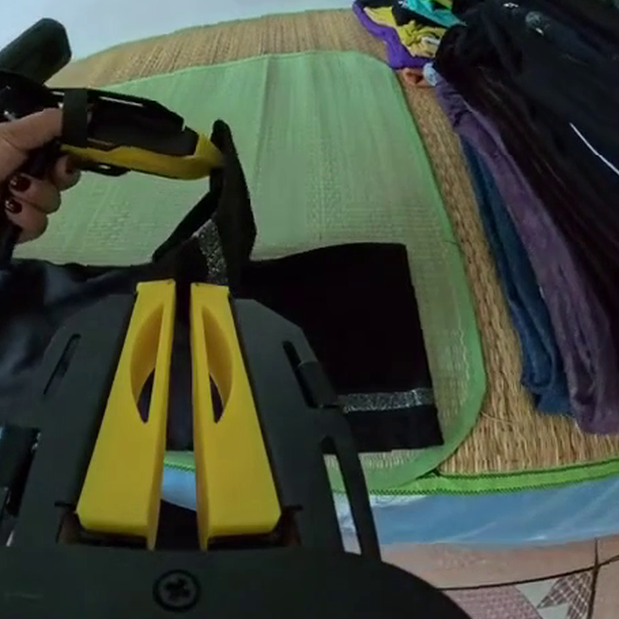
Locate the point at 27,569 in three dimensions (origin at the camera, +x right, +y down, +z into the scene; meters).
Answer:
(-0.037, 0.039, 0.037)

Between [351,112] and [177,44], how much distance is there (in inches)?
29.40

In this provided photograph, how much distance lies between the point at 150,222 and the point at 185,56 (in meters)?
0.727

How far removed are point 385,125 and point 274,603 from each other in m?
0.767

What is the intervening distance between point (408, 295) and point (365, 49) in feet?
2.581

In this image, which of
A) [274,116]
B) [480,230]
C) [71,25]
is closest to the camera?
[480,230]

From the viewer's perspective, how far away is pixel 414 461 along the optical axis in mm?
384

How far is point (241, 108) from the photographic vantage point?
0.753 meters

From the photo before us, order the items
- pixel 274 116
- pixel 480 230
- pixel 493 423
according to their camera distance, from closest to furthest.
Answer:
1. pixel 493 423
2. pixel 480 230
3. pixel 274 116

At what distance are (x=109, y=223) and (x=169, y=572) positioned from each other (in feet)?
2.149

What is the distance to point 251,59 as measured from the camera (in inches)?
35.16

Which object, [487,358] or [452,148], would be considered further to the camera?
[452,148]

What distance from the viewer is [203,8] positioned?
1.043 m

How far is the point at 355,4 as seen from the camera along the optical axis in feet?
3.147

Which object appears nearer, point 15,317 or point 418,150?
point 15,317

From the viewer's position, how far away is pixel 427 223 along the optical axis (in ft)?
1.812

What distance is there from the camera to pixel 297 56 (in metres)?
0.885

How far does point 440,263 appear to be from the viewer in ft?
1.689

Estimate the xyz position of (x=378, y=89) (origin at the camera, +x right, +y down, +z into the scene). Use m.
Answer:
(0.178, -0.468, 0.771)

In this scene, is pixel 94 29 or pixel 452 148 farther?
pixel 94 29

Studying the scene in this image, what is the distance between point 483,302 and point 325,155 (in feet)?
1.171

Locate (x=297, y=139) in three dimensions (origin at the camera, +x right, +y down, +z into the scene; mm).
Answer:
(-10, -311, 676)

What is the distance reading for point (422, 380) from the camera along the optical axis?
16.59 inches
